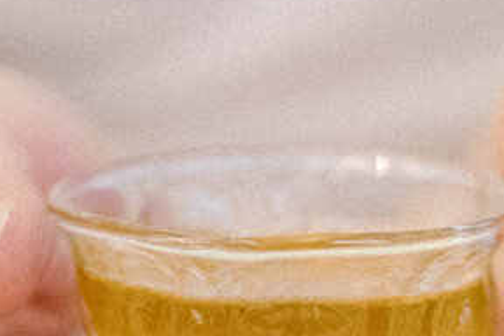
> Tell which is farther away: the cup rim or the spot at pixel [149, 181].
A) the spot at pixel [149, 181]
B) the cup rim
A
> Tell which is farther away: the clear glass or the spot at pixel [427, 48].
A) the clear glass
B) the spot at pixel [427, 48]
B
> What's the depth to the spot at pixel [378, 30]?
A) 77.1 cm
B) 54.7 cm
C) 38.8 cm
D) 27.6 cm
B
